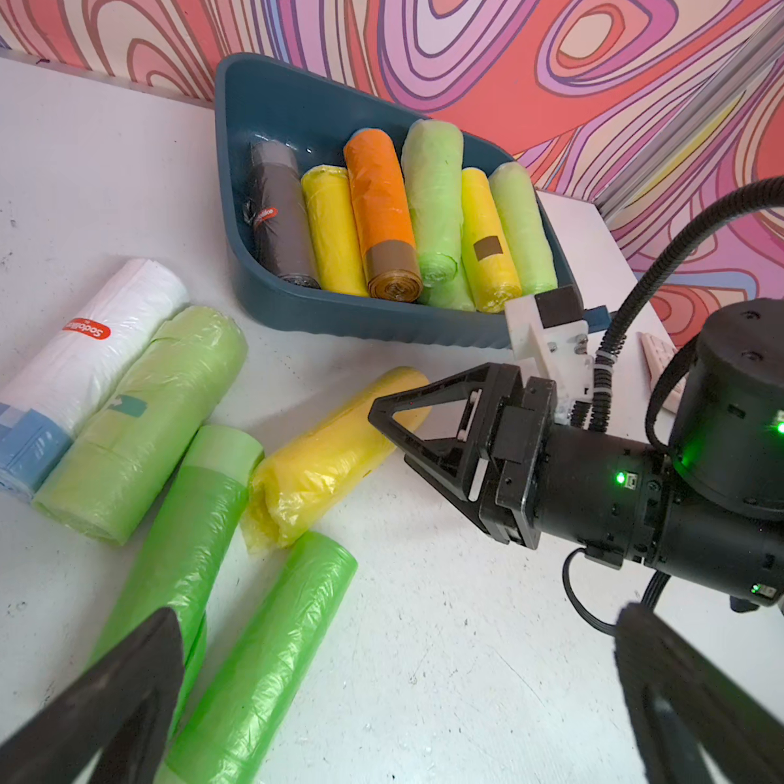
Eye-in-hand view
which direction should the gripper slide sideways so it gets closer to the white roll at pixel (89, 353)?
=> Left
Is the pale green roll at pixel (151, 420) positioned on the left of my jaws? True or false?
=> True
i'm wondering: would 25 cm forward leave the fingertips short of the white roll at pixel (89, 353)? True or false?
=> False
